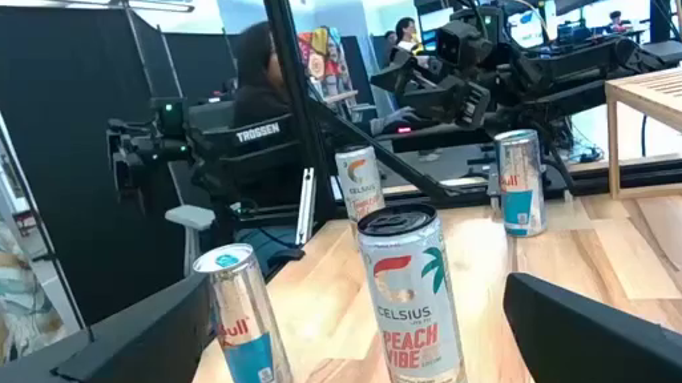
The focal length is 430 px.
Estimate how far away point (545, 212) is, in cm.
63.6
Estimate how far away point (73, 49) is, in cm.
221.7
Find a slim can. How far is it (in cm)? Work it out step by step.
Pixel: (519, 150)
Edges: (515, 130), (527, 236)
Span in pixels = sqrt((527 - 515)**2 + (236 - 130)**2) = 107 px
Actual span ~ 14.0 cm
Depth = focal length * actual span / span in pixels = 430 * 14.0 / 107 = 56.3 cm
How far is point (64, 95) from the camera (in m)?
2.132
